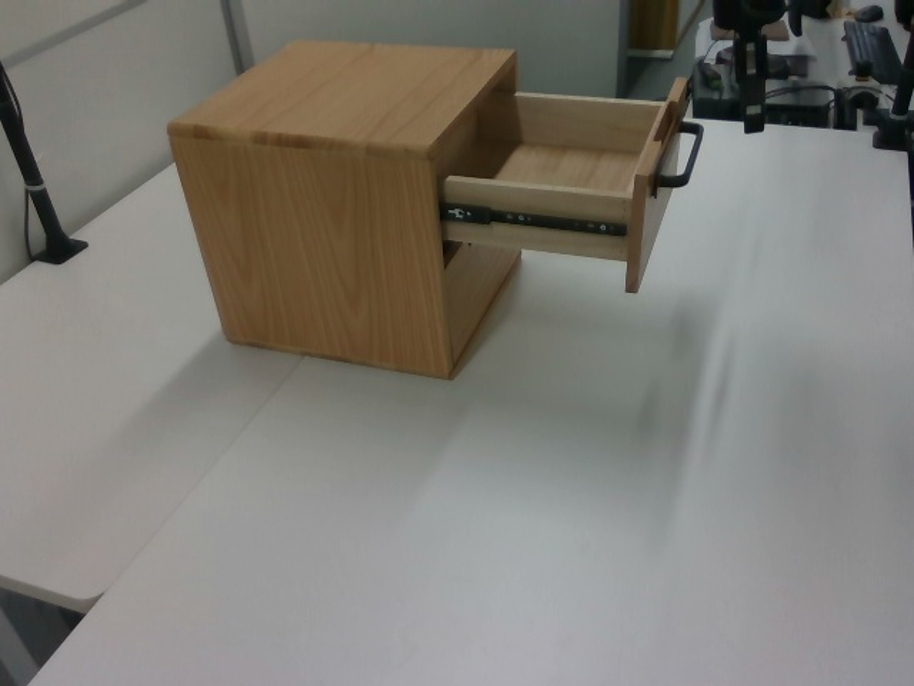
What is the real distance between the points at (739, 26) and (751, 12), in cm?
1.9
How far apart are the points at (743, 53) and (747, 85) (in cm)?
3.4
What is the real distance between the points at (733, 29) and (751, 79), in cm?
5.8
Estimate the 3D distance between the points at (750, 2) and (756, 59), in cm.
6.1
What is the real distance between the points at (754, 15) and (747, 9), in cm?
1.0
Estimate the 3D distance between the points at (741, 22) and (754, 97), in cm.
8.8
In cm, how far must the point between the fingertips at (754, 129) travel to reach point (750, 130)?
0.8
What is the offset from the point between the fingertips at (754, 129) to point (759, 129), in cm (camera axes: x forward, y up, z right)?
-0.8, -0.2, 0.2
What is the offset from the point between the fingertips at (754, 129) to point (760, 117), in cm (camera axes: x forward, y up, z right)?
-1.6, 1.0, 0.1
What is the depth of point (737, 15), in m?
0.934
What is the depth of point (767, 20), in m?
0.933
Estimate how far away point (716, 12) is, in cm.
95.7
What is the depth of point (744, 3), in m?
0.925
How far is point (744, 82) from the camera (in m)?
0.952
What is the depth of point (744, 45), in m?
0.948
